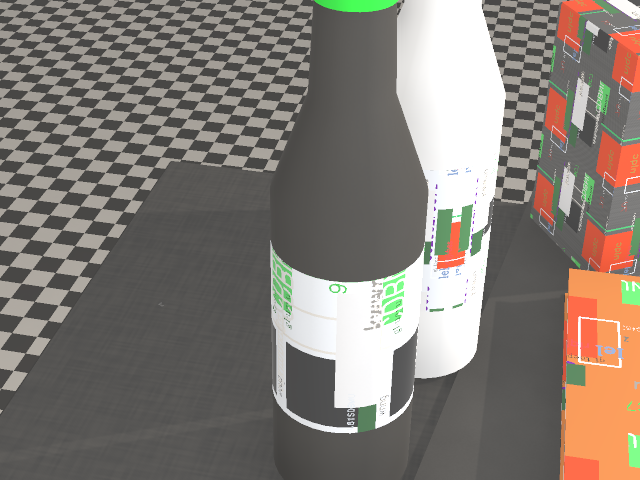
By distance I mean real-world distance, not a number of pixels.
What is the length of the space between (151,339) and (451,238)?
167 millimetres

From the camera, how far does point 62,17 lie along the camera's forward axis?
8.938ft

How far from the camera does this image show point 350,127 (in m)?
0.40

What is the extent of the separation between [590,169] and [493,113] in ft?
0.44

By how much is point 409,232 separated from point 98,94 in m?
2.05

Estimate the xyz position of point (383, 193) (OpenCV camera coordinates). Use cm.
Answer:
(2.3, -1.7, 40.3)

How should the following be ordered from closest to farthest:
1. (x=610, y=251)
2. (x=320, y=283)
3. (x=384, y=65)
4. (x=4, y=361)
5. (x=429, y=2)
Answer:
(x=384, y=65), (x=320, y=283), (x=429, y=2), (x=610, y=251), (x=4, y=361)

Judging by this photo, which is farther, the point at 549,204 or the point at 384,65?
the point at 549,204

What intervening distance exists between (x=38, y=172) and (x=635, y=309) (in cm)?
169.5

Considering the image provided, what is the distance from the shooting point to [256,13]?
276.1 centimetres

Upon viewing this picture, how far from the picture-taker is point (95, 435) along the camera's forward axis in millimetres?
512

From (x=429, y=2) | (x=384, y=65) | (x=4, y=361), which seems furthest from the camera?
(x=4, y=361)

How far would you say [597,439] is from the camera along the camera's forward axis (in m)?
0.49

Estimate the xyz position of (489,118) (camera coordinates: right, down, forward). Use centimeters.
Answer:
(7.1, -5.1, 47.6)

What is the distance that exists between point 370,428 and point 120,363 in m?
0.15

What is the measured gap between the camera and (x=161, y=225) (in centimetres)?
65.9

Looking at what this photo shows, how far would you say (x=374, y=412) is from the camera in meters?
0.46

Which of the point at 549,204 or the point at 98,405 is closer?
the point at 98,405

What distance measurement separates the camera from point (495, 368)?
551 millimetres

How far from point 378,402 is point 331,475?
4.2 cm

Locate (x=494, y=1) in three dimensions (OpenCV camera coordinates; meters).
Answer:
(0.438, -0.599, 2.846)

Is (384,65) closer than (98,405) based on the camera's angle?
Yes

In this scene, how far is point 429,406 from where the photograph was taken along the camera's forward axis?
53.1cm
